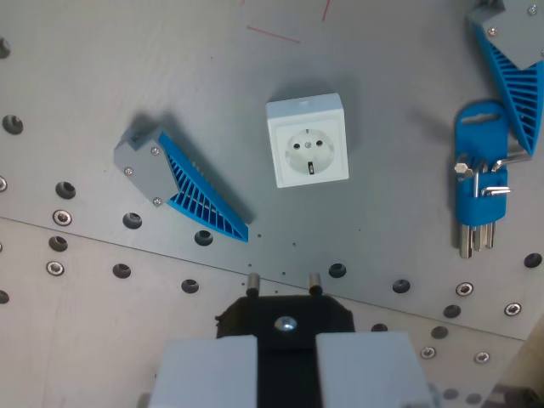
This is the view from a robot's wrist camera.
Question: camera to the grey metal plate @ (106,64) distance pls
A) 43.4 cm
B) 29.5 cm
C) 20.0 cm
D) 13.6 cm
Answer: A

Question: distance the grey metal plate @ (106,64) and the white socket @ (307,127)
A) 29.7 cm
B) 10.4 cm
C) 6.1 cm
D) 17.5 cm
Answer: D

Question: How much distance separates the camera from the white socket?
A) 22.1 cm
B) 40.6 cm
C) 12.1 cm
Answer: B

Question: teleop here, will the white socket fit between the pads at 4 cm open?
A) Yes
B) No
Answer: B

